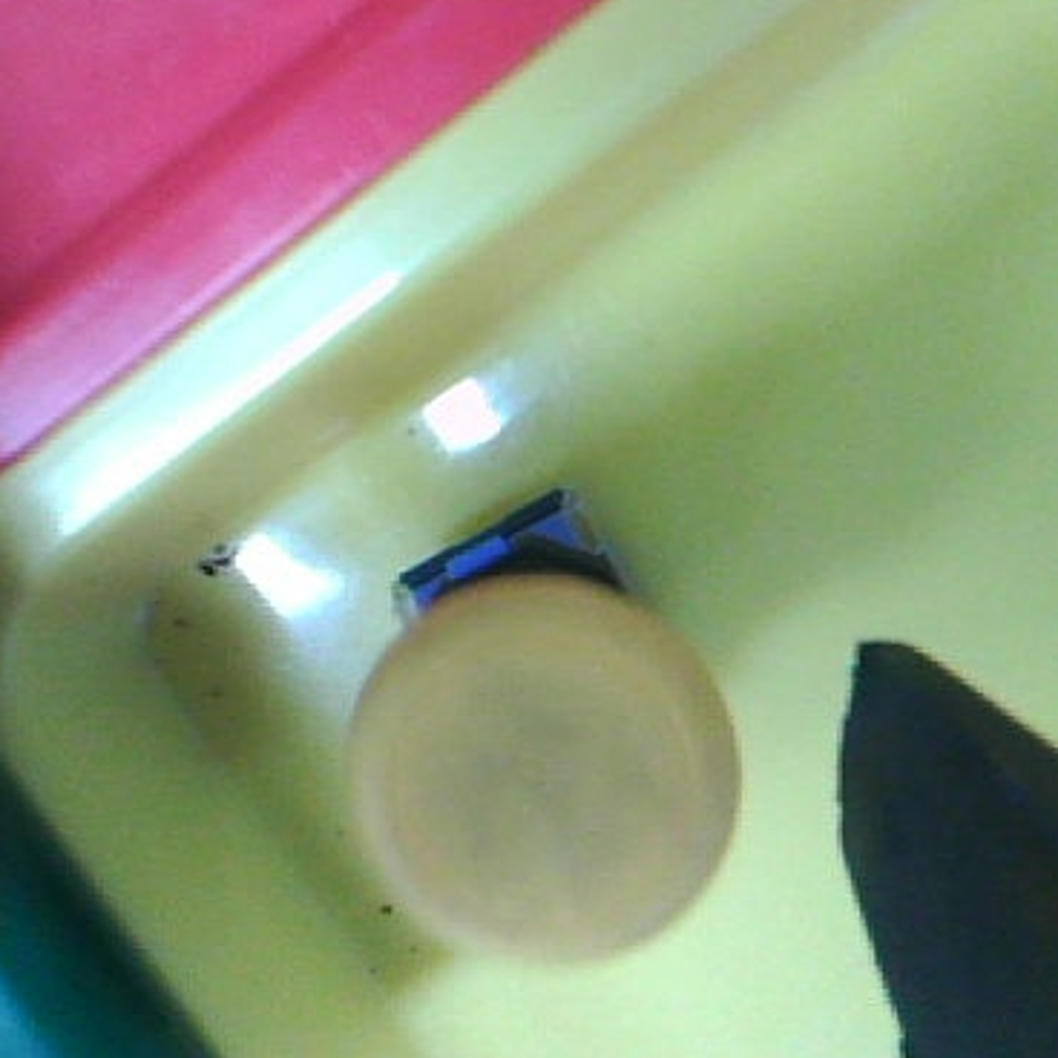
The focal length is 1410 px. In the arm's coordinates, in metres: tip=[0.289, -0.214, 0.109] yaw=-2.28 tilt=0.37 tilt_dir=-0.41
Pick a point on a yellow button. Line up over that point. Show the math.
Yellow button: at (544, 769)
Where the gripper would land: (459, 712)
Offset right in the picture: about 0.007 m
Offset up in the picture: about -0.006 m
Picture right, in the arm's axes = (cos(yaw), sin(yaw)) = (cos(-2.28), sin(-2.28)) = (-0.651, -0.759)
Picture up, in the arm's axes = (-sin(yaw), cos(yaw)) = (0.759, -0.651)
Move = offset right * picture right + offset up * picture up = 0.007 * (-0.651, -0.759) + (-0.006) * (0.759, -0.651) = (-0.009, -0.001) m
New position = tip + move = (0.289, -0.214) + (-0.009, -0.001) = (0.280, -0.215) m
Length of the move = sqrt((-0.009)^2 + (-0.001)^2) = 0.009 m
Already lined up (within 0.02 m)? 0.009 < 0.02, so yes
